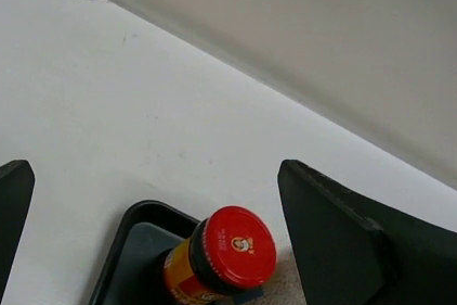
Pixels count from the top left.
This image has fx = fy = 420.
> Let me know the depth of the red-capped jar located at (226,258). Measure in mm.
324
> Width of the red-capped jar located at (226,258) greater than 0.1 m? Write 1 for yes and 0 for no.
0
